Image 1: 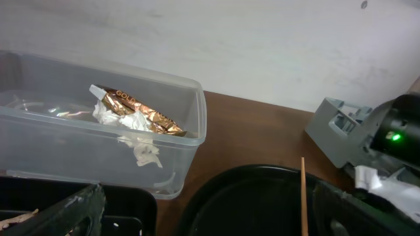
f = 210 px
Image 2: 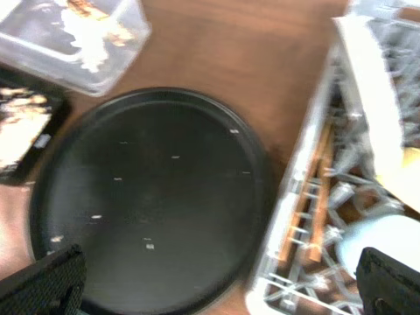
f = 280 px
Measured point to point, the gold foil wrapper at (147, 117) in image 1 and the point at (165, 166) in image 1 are 13.1 cm apart.
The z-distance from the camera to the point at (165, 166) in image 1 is 25.9 cm.
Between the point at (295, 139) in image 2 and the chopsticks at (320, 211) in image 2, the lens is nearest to the chopsticks at (320, 211) in image 2.
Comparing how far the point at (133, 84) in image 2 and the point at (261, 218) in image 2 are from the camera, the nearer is the point at (261, 218) in image 2.
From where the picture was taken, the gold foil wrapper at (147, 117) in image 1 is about 36.3 cm away.
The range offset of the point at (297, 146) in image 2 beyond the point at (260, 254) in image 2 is 7.5 cm.
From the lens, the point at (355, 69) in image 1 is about 68.1 cm away.
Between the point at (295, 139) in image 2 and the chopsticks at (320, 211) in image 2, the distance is 12.0 cm.
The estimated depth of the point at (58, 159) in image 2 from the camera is 47.2 cm.
